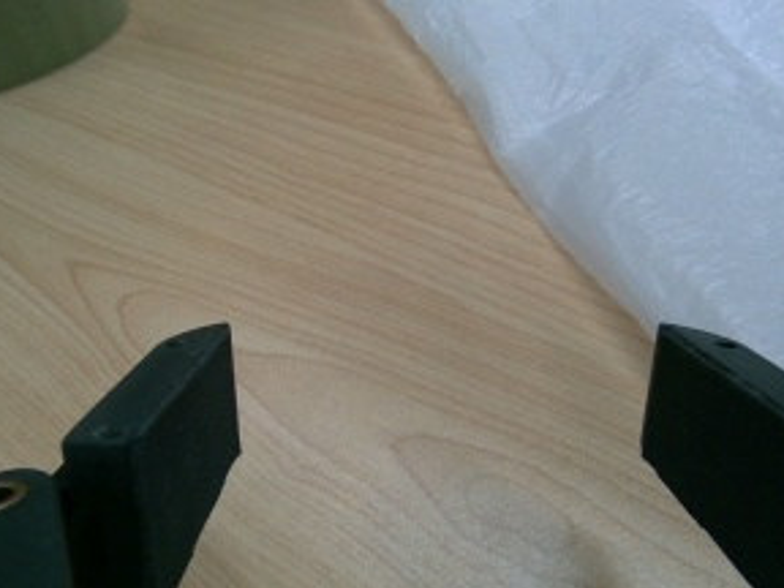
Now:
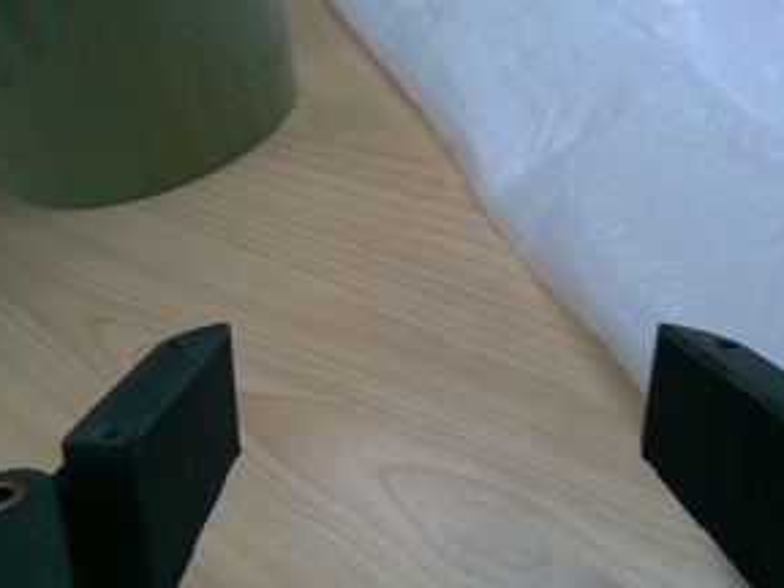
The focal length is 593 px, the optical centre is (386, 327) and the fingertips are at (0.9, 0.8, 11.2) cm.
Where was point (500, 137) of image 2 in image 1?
[518, 93]
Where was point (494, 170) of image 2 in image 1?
[512, 127]
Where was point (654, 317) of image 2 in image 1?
[690, 291]
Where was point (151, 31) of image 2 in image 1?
out of view
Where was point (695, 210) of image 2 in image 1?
[730, 181]
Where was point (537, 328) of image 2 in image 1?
[559, 296]
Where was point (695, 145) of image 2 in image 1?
[727, 113]
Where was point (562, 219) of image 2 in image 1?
[588, 183]
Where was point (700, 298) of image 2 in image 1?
[741, 272]
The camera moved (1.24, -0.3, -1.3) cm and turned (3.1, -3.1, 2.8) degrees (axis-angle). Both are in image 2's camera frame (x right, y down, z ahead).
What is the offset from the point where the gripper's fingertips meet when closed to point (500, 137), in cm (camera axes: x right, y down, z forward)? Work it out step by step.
In image 1: (518, 93)
Lens distortion: small
Without the rotation = (518, 93) rotated by (-3.1, 3.1, -2.8) degrees = (538, 120)
Shift in x = 538 − 500 = 38 px
Pixels from centre = 538 − 386 = 152 px
Depth = (focal length × move right − pixels from centre × move ahead) ÷ shift = (593 × 1.24 − 152 × (-1.3)) ÷ 38 = (735.32 − (-197.6)) ÷ 38 = 932.92 ÷ 38 = 24.6 cm
Right of the camera = (x − centre x) × depth ÷ focal length = (500 − 386) × 24.6 ÷ 593 = 4.7 cm
Down from the camera = (y − centre y) × depth ÷ focal length = (137 − 327) × 24.6 ÷ 593 = -7.9 cm
From the fingertips = (right, down, depth) − fingertips = (4.7, -7.9, 24.6) − (0.9, 0.8, 11.2) = (3.8, -8.7, 13.4) cm
Between the fingers? no
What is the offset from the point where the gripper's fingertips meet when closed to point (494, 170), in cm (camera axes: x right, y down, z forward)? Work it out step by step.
In image 1: (512, 127)
Lens distortion: small
Without the rotation = (512, 127) rotated by (-3.1, 3.1, -2.8) degrees = (534, 153)
Shift in x = 534 − 494 = 40 px
Pixels from centre = 534 − 386 = 148 px
Depth = (focal length × move right − pixels from centre × move ahead) ÷ shift = (593 × 1.24 − 148 × (-1.3)) ÷ 40 = (735.32 − (-192.4)) ÷ 40 = 927.72 ÷ 40 = 23.2 cm
Right of the camera = (x − centre x) × depth ÷ focal length = (494 − 386) × 23.2 ÷ 593 = 4.2 cm
Down from the camera = (y − centre y) × depth ÷ focal length = (170 − 327) × 23.2 ÷ 593 = -6.1 cm
From the fingertips = (right, down, depth) − fingertips = (4.2, -6.1, 23.2) − (0.9, 0.8, 11.2) = (3.3, -6.9, 12.0) cm
Between the fingers? no
